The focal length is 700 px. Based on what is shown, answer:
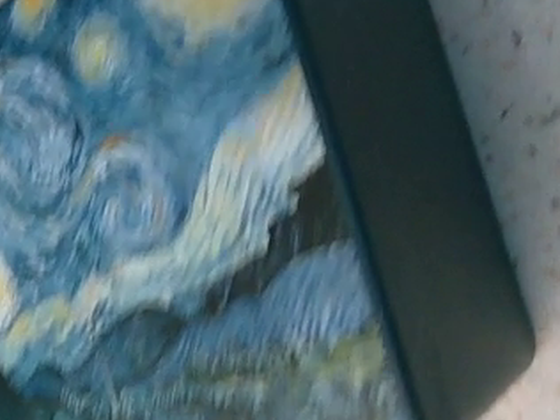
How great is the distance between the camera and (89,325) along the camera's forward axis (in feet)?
0.528

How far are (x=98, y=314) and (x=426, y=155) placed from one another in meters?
0.082

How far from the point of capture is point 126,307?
15.3 centimetres

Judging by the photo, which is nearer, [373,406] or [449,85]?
[373,406]

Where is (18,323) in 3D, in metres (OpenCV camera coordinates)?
(-0.068, 0.030, 0.177)

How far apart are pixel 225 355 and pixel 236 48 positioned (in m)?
0.060

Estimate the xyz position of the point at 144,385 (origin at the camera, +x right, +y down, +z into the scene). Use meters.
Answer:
(-0.030, 0.039, 0.153)

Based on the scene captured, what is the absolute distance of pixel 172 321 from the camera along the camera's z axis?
0.479 ft

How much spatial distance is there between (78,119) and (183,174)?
3.3 cm

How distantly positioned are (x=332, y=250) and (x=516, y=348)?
69mm

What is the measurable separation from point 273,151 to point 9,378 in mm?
106

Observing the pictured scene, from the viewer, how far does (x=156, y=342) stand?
14.9 cm

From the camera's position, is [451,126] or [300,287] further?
[451,126]

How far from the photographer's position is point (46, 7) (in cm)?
15.7

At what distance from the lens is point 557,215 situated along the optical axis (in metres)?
0.174

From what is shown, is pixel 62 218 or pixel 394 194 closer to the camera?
pixel 394 194

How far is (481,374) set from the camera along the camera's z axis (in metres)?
0.145

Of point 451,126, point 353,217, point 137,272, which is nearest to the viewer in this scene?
point 353,217

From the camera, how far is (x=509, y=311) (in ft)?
0.556

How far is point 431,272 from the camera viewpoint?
0.139 metres

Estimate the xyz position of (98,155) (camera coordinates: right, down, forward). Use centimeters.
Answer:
(-4.1, -1.2, 15.2)

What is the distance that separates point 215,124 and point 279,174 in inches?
0.67

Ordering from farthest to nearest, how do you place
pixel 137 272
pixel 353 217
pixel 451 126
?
1. pixel 451 126
2. pixel 137 272
3. pixel 353 217
